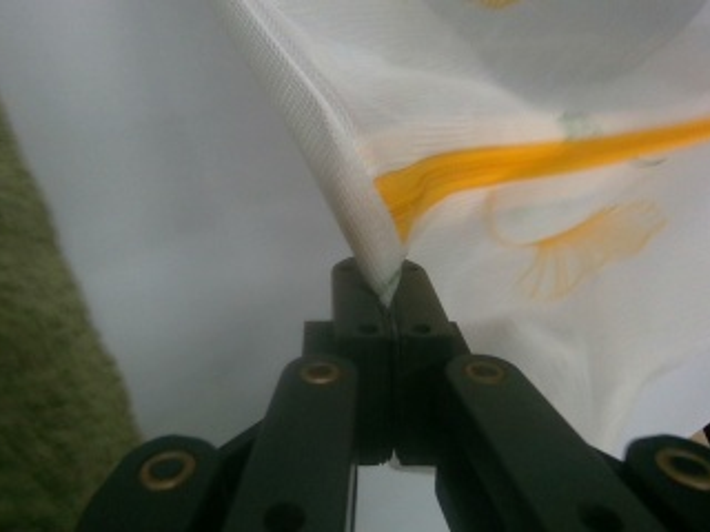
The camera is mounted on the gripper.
pixel (693, 413) depth value ... 275 mm
farther one between pixel (440, 103) and pixel (522, 284) ... Pixel (522, 284)
camera proximity pixel (480, 508) vs pixel (207, 196) ... Pixel (480, 508)
far object pixel (400, 280) vs pixel (307, 406) ... Pixel (400, 280)
straight-line distance pixel (693, 413) to pixel (440, 103) ... 228 mm
measured distance pixel (522, 284) to pixel (207, 196) ... 140 mm
